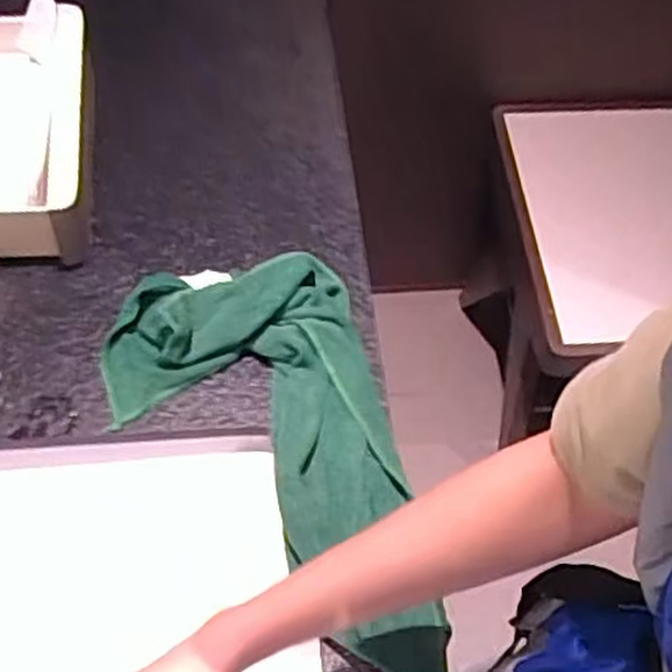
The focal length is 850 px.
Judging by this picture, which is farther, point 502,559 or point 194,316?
point 194,316

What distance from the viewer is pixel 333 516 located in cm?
57.1

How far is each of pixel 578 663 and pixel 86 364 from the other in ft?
1.389

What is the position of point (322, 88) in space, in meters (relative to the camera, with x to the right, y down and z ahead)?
(-0.014, -0.236, 0.879)

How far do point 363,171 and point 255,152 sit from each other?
3.137 feet

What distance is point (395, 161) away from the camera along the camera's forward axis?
1769 mm

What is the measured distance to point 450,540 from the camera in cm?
41.1

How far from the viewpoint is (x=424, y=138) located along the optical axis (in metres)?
1.781

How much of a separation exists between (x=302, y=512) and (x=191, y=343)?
0.161m

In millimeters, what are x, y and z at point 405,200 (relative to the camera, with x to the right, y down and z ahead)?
(142, -272, 1831)

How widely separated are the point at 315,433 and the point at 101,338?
0.190m

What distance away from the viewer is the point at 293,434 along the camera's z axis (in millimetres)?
614

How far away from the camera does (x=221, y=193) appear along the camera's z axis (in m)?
0.777

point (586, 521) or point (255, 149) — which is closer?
point (586, 521)

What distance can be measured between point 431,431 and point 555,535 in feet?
4.096

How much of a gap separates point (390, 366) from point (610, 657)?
4.178ft

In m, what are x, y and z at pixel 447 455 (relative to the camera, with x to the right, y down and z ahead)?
(0.214, 0.232, 1.627)

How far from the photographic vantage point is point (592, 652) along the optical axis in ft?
1.344

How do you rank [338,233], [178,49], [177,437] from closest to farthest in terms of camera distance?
[177,437]
[338,233]
[178,49]

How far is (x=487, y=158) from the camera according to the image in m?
1.844

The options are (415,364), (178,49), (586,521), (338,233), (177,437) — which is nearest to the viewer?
(586,521)

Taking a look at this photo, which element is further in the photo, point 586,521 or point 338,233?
point 338,233

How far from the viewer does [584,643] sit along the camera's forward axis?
41.4 centimetres
